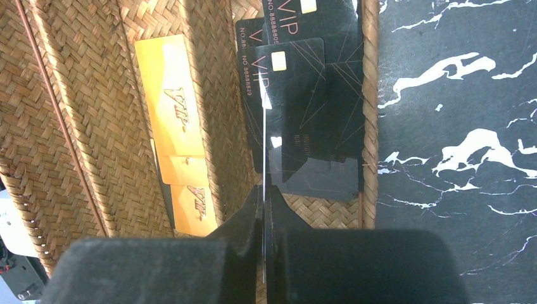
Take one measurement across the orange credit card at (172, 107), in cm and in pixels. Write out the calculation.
Actual size ≈ 8.5 cm
Edge pixels: (158, 38), (182, 154)
Apparent size = √((182 - 158)² + (154 - 38)²) = 118 px
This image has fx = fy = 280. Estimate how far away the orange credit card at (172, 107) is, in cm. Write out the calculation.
Depth = focal length · actual size / apparent size = 280 · 8.5 / 118 = 20.2 cm
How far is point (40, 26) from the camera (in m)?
0.142
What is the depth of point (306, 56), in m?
0.163
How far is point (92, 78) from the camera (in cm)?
17.2
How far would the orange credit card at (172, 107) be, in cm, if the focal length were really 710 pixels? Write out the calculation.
Depth = focal length · actual size / apparent size = 710 · 8.5 / 118 = 51.1 cm
